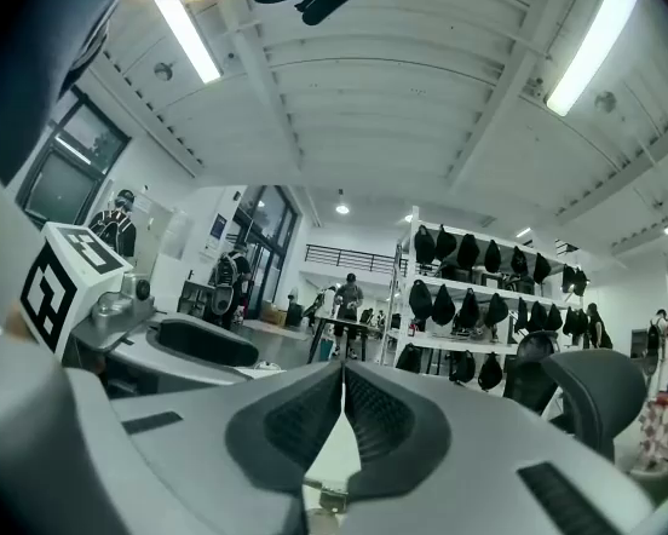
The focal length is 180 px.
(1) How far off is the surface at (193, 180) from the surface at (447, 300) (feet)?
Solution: ~13.0 feet
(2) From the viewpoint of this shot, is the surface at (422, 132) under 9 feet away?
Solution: yes
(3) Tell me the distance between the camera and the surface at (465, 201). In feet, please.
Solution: ~6.5 feet
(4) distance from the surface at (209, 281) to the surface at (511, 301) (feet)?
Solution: ~15.0 feet
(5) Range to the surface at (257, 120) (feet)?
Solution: ~5.6 feet
